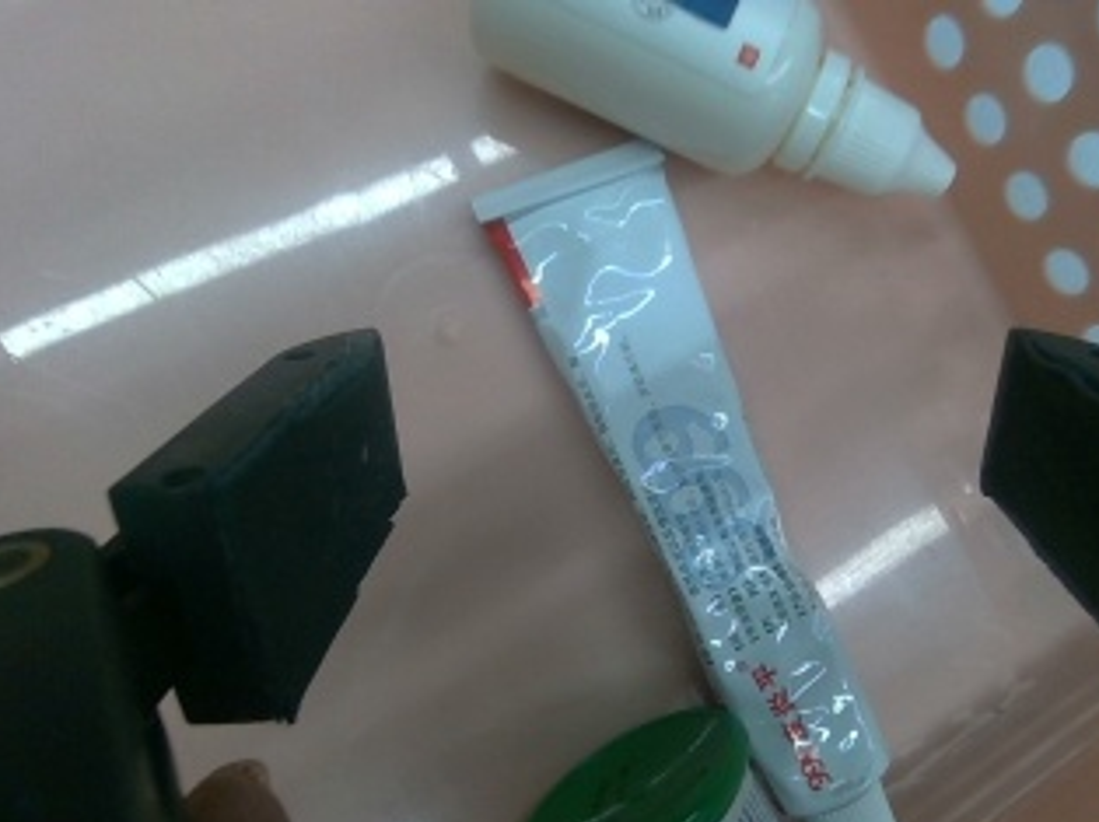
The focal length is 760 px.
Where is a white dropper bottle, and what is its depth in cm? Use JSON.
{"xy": [698, 64], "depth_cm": 11.3}
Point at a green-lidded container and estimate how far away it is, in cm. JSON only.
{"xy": [649, 788], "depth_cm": 11.2}
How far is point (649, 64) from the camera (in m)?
0.115
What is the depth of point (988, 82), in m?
0.125
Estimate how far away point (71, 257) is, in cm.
12.4
